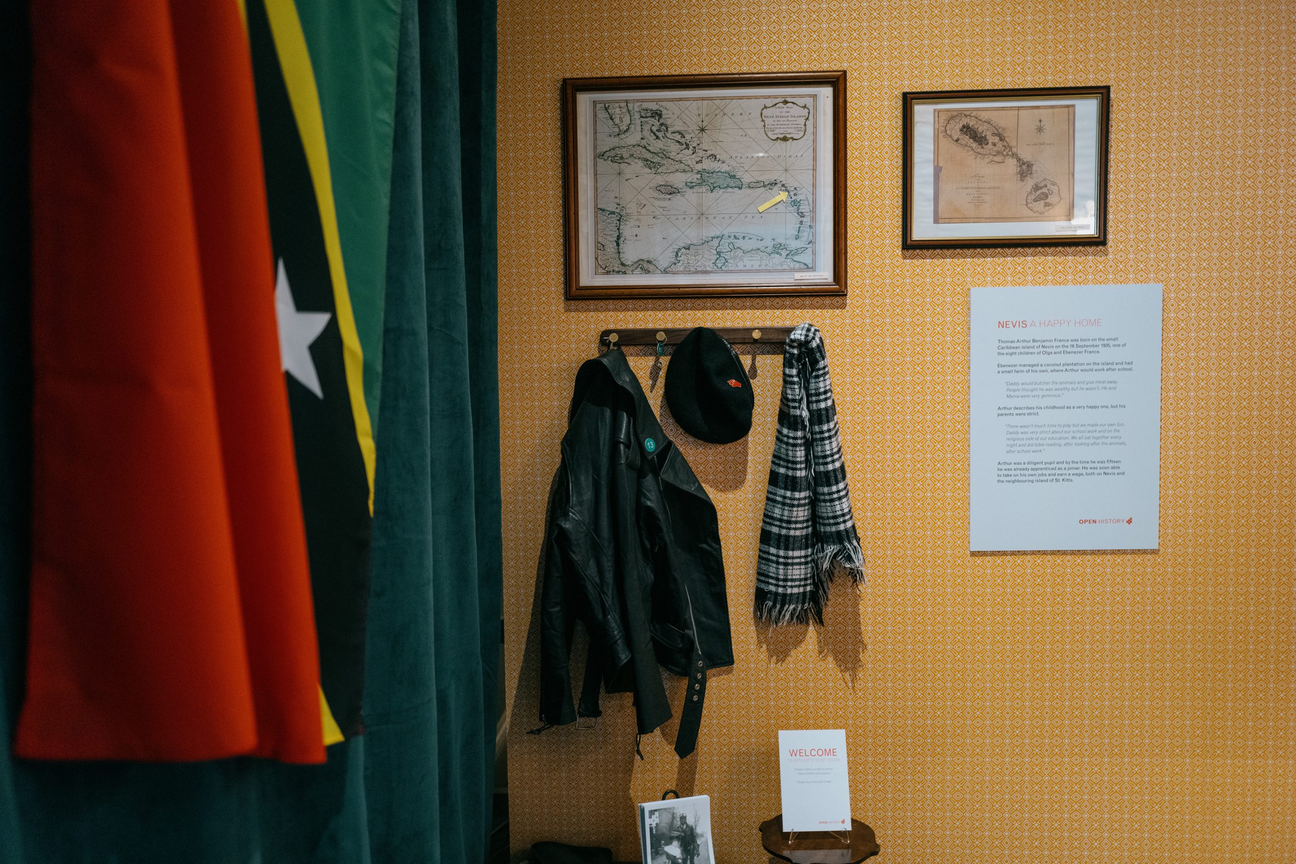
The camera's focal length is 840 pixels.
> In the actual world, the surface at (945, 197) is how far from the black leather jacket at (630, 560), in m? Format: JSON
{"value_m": 1.03}
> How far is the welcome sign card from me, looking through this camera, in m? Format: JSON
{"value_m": 1.70}
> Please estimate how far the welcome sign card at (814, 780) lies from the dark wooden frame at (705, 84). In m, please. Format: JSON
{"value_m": 1.48}
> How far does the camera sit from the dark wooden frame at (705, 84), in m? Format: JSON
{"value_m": 1.83}
